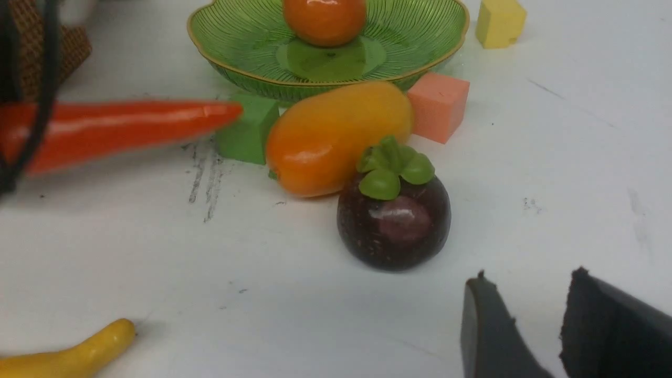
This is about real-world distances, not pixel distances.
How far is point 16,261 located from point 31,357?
0.313 feet

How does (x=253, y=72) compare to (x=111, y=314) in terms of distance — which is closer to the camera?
(x=111, y=314)

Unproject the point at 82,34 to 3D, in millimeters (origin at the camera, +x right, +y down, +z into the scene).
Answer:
(-252, -156, 457)

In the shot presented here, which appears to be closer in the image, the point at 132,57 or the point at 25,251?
the point at 25,251

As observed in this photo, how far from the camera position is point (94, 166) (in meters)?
0.34

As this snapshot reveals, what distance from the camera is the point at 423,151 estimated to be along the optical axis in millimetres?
355

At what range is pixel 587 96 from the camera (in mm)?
401

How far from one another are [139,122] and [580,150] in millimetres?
299

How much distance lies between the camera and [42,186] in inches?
12.97

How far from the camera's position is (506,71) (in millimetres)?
436

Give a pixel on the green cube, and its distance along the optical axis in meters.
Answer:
(244,137), 0.329 meters

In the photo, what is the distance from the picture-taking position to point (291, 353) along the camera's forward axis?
236mm

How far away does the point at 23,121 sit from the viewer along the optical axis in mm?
261

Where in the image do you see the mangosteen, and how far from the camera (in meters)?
(393,226), 0.239 meters

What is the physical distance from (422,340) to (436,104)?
0.562ft

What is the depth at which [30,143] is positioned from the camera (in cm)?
25.6

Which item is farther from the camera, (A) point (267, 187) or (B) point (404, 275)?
(A) point (267, 187)

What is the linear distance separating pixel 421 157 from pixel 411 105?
0.09m

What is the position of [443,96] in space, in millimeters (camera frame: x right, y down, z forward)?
(70, -72, 339)
